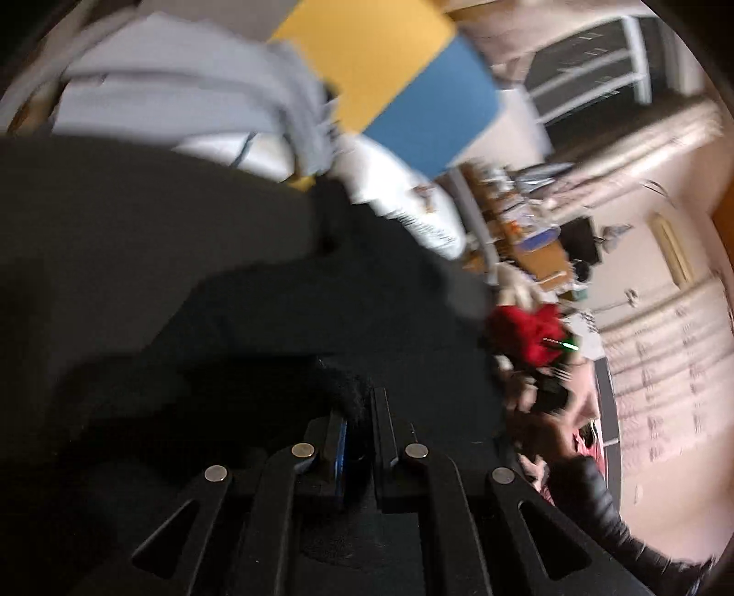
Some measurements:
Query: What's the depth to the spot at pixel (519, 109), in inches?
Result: 43.4 inches
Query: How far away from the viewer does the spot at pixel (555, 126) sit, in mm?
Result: 1183 millimetres
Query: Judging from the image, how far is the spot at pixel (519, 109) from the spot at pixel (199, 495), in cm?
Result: 187.6 centimetres
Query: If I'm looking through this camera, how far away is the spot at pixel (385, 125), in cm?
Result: 77.6 centimetres
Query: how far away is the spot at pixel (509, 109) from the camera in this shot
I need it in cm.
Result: 110.1 centimetres
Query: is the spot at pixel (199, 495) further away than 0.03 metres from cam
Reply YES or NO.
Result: YES
